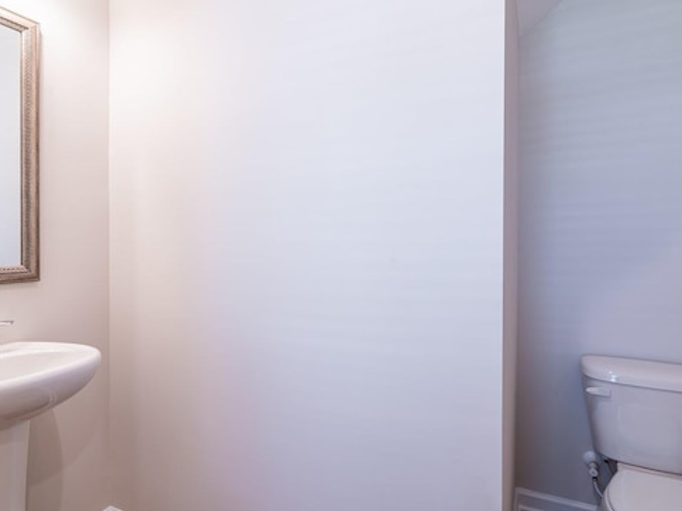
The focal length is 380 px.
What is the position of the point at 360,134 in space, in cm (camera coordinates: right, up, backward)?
(6, 37, -116)

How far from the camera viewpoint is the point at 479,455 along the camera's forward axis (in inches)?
42.2

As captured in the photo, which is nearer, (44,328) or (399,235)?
(399,235)

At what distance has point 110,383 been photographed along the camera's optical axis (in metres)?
1.65

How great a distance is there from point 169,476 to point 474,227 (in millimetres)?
1490

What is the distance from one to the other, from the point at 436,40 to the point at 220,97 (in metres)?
0.78

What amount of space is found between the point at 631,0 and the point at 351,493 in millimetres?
2179

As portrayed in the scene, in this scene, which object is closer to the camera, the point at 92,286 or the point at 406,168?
the point at 406,168

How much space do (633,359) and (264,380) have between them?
4.91 ft

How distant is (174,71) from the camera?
147 centimetres

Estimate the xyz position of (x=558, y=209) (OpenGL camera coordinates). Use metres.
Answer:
(0.97, 0.21, -1.73)

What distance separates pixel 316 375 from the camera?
49.5 inches

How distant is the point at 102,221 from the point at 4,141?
1.41ft

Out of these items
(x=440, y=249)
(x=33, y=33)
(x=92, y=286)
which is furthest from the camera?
(x=92, y=286)

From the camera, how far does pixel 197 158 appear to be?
1431 mm

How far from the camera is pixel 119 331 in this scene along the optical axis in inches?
64.2

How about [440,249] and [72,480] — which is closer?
[440,249]

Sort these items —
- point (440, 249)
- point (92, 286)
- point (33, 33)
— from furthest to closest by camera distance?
point (92, 286) > point (33, 33) > point (440, 249)

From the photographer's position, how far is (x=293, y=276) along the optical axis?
1.28 m

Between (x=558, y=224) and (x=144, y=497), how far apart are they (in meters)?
2.11

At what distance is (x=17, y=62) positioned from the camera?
1.28m

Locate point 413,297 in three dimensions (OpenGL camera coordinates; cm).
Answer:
(21, -12, -112)

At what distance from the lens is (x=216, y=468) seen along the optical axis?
4.72 ft
